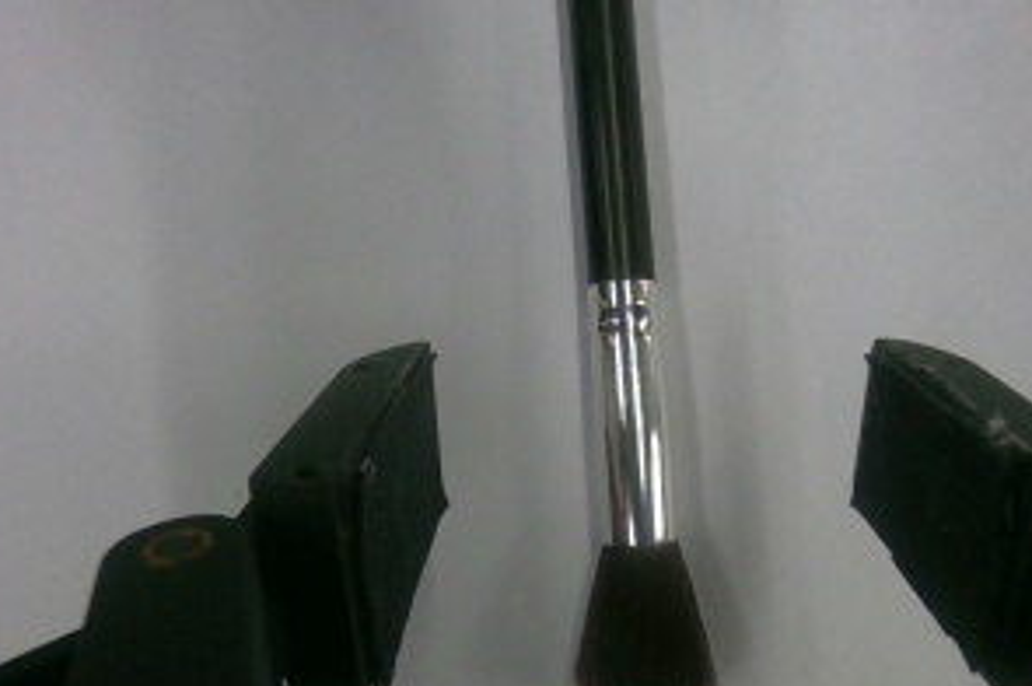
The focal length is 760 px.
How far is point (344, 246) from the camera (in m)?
0.143
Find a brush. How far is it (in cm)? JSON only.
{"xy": [645, 670], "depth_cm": 12.8}
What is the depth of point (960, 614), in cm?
8.4
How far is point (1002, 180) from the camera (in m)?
0.141
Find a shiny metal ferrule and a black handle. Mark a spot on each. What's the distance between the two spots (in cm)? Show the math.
Shiny metal ferrule: at (641, 523), depth ≈ 13.5 cm
Black handle: at (606, 64), depth ≈ 13.3 cm
Gap across the image ≈ 8.1 cm
Depth gap = 13.5 − 13.3 = 0.2 cm
Distance = √(gap across the image² + depth gap²) = √(8.1² + 0.2²) = 8.1 cm
